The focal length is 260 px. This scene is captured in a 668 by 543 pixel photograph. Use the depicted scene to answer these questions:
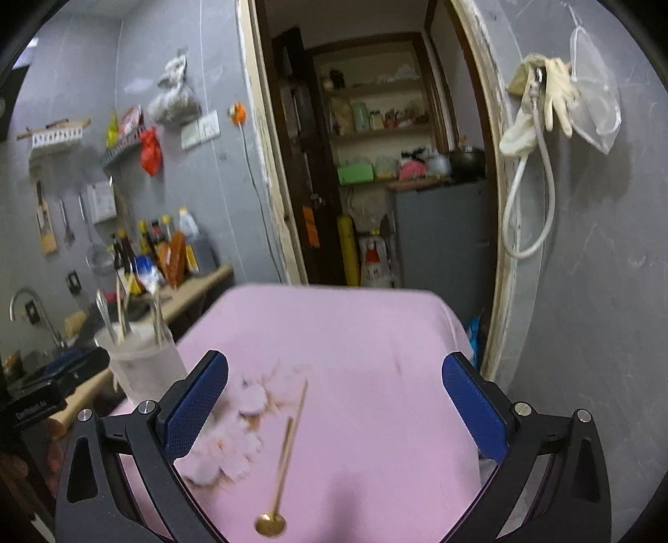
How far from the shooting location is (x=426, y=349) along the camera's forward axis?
32.7 cm

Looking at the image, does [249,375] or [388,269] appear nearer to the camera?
[249,375]

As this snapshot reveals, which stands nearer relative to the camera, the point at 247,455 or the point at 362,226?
the point at 247,455

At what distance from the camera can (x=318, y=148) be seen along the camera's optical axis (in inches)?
56.43

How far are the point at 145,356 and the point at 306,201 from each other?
1.34 meters

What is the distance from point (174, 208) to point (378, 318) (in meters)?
0.87

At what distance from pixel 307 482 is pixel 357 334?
0.790ft

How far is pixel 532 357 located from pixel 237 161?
1.21 m

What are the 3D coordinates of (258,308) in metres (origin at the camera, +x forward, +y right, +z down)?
(0.516, -0.151, 0.061)

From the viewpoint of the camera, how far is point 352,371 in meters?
0.32

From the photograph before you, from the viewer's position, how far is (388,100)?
1.60 meters

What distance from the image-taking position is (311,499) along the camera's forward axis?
16.8 cm

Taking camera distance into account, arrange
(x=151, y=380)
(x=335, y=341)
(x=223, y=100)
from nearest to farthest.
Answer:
1. (x=151, y=380)
2. (x=335, y=341)
3. (x=223, y=100)

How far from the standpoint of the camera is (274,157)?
725mm

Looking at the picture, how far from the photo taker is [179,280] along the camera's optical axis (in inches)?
30.75

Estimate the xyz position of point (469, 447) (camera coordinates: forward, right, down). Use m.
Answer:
(0.186, 0.136, 0.167)

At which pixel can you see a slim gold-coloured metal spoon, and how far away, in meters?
[284, 460], 0.213 meters

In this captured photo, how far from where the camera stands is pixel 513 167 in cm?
54.7
